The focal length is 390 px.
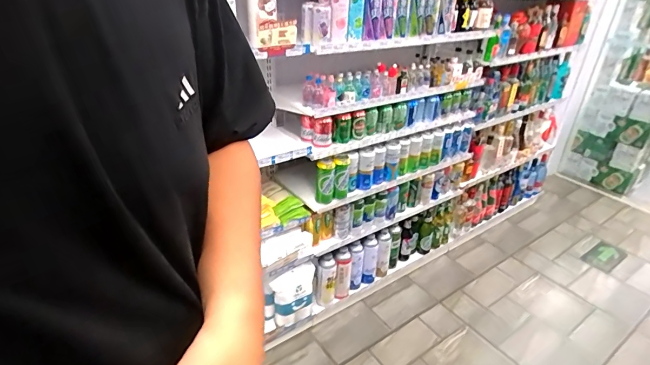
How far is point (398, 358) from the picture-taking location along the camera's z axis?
157.4 cm

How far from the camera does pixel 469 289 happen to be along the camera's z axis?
1.918 meters

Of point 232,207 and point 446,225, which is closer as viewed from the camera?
point 232,207

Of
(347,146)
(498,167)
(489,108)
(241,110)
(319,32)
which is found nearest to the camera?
(241,110)

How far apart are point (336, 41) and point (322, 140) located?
332mm

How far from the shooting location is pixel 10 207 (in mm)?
178

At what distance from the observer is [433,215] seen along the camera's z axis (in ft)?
6.279

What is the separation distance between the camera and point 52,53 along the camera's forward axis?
0.602 ft

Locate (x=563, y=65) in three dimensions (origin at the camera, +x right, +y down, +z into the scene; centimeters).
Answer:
(136.8, -67.1, 221.2)

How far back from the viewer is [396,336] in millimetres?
1664

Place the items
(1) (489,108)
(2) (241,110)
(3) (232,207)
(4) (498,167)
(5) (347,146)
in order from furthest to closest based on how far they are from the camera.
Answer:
(4) (498,167) → (1) (489,108) → (5) (347,146) → (2) (241,110) → (3) (232,207)

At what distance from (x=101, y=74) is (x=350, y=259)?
4.909ft

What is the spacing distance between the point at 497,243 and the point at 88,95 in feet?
7.915

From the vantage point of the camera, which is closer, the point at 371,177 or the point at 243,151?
the point at 243,151

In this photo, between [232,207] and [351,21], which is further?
[351,21]

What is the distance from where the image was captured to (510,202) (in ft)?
8.000

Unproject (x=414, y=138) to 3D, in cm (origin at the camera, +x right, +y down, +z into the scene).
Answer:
(36.8, -18.1, 158.9)

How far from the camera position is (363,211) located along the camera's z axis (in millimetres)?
1578

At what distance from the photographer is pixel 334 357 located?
1.540 m

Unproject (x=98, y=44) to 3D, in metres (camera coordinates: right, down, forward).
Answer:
(-0.119, -0.073, 0.202)

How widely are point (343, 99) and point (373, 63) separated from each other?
9.37 inches

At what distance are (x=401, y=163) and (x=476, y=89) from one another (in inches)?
22.07

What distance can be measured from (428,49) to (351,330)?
4.451 feet
